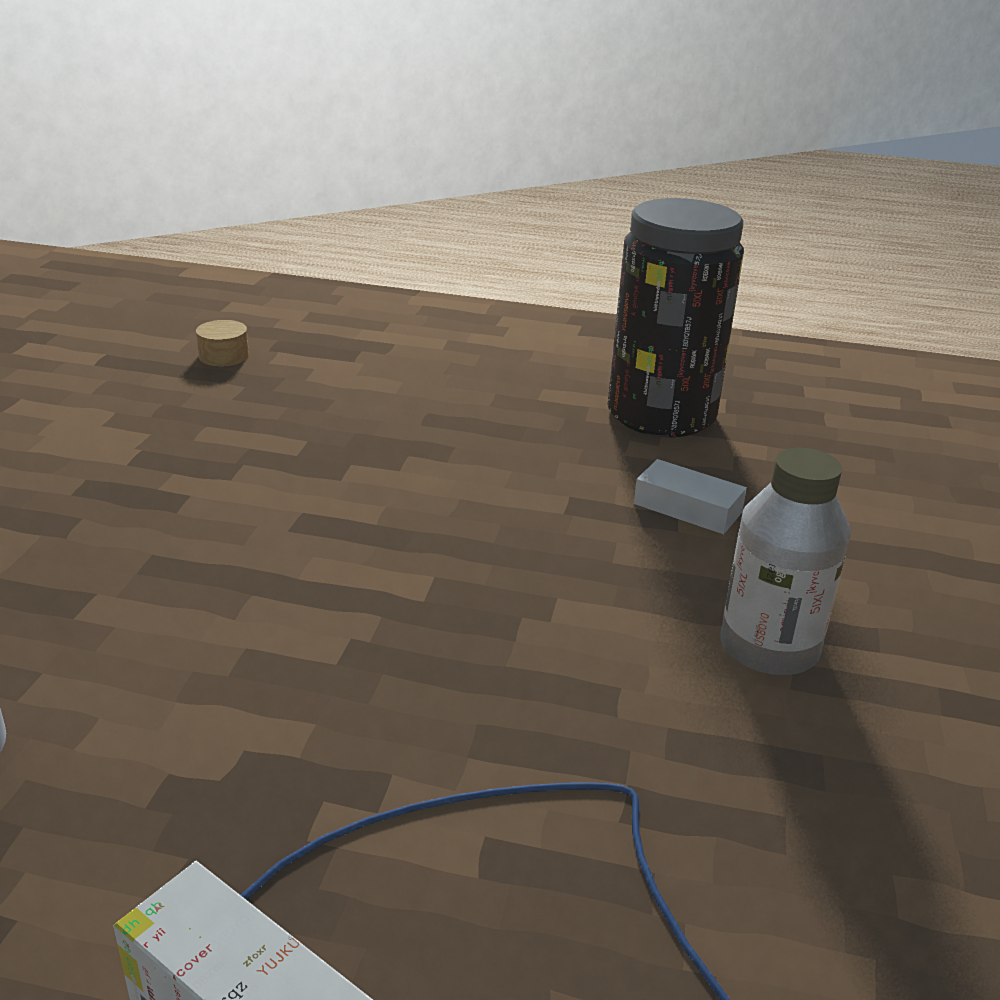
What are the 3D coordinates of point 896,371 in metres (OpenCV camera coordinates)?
(0.308, -0.100, 0.854)

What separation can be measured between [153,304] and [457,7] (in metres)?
3.060

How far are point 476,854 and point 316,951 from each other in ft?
0.241

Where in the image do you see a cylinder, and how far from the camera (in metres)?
[222, 342], 0.804 metres

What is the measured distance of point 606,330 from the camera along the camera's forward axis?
35.45 inches

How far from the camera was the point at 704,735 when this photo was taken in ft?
1.649

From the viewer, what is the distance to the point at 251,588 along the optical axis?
0.584m

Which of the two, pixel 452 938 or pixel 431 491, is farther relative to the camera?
pixel 431 491

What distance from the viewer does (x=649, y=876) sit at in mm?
430

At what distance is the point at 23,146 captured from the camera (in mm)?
3137

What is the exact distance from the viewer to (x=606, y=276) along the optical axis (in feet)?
10.830

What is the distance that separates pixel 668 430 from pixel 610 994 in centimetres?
41.9

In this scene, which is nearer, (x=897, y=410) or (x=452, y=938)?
(x=452, y=938)

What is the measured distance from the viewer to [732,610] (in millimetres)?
543

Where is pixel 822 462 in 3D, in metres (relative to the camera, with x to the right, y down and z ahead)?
(0.149, -0.017, 0.508)

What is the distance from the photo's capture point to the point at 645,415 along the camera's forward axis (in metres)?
0.736

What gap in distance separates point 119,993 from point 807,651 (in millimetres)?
336

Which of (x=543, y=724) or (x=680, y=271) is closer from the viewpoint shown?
(x=543, y=724)
